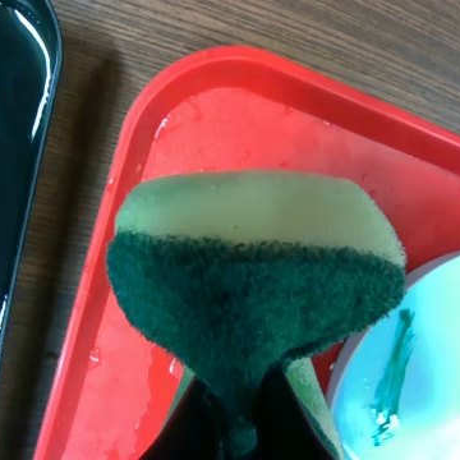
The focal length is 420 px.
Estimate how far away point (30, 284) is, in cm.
18.0
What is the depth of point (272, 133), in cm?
18.8
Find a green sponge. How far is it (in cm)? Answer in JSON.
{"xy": [257, 260], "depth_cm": 6.8}
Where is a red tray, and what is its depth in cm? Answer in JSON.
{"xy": [237, 110], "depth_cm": 18.1}
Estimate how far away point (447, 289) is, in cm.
23.5
